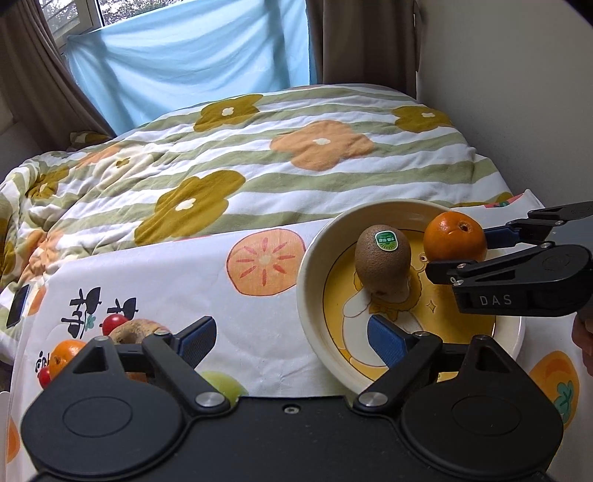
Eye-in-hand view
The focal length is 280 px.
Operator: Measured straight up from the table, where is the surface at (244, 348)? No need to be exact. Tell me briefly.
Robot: Relative to the table, the height of the surface at (244, 348) is 0 centimetres.
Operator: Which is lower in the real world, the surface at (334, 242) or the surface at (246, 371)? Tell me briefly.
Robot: Of the surface at (334, 242) and the surface at (246, 371), the surface at (246, 371) is lower.
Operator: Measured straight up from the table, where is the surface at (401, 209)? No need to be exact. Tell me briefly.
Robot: Measured up from the table, the surface at (401, 209) is at 3 centimetres.
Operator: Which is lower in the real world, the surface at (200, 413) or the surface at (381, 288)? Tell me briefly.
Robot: Of the surface at (200, 413) and the surface at (381, 288), the surface at (381, 288) is lower.
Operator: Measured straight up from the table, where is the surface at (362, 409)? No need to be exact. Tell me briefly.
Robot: Relative to the table, the height of the surface at (362, 409) is 14 centimetres.
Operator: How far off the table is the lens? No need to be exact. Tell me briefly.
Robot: The lens's height over the table is 21 centimetres.
